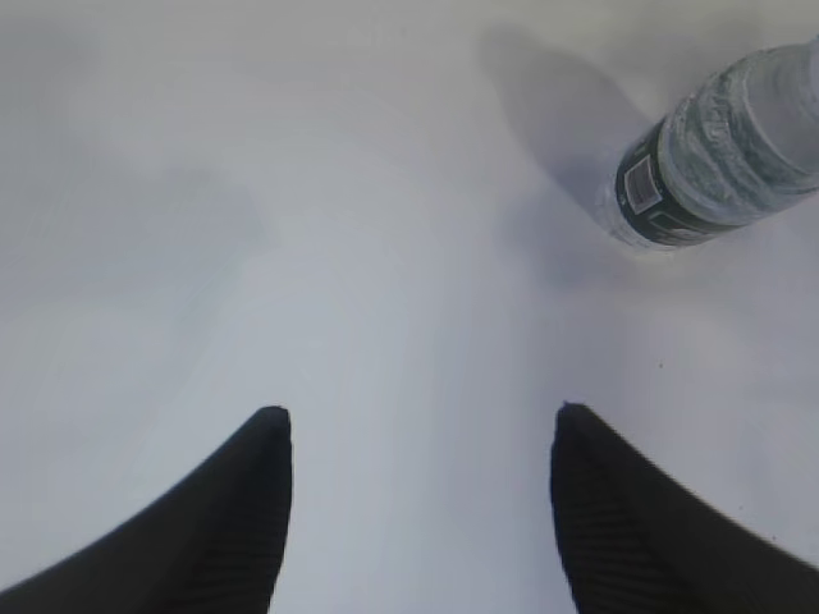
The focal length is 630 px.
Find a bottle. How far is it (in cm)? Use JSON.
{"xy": [730, 160], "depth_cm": 22.9}
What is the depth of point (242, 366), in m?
0.328
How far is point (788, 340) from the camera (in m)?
0.335
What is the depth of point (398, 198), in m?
0.339
